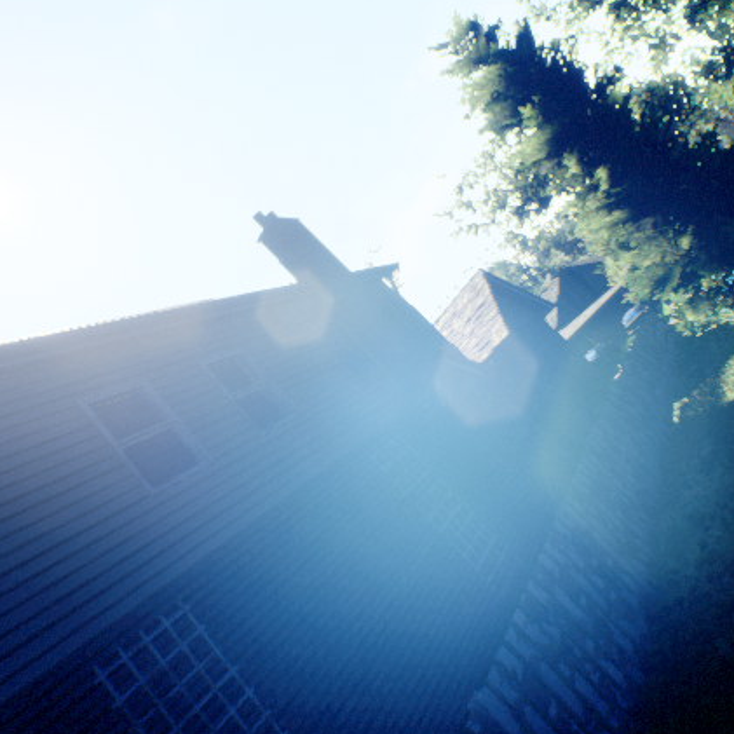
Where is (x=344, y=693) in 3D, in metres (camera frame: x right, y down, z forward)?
(-0.25, 3.64, 6.50)

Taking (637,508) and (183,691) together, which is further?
(637,508)

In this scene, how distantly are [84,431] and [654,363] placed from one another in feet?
37.2

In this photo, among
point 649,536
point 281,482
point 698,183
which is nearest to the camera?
point 649,536

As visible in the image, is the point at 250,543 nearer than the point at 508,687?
No

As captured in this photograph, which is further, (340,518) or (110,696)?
(340,518)

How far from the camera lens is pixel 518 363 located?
52.9 feet

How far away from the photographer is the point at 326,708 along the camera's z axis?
6.27 meters

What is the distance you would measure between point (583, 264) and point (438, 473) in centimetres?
4098

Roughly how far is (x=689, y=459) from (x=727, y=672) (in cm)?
446

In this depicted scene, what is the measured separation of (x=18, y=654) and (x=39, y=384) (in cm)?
317

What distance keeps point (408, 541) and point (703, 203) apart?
50.1ft

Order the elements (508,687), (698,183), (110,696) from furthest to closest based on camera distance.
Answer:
(698,183) > (110,696) > (508,687)

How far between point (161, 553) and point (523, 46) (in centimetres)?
2069

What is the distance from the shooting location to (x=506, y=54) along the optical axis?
18.9 metres

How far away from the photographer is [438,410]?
1027 cm

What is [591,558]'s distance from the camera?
17.9 feet

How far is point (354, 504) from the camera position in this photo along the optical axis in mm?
8598

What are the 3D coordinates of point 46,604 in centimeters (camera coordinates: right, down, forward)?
(-303, 222, 547)

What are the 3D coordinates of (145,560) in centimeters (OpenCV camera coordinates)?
(-241, 209, 627)

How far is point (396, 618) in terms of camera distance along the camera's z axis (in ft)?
24.9

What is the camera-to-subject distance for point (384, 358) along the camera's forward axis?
11.8m

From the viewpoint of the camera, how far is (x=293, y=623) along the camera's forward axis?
22.1ft
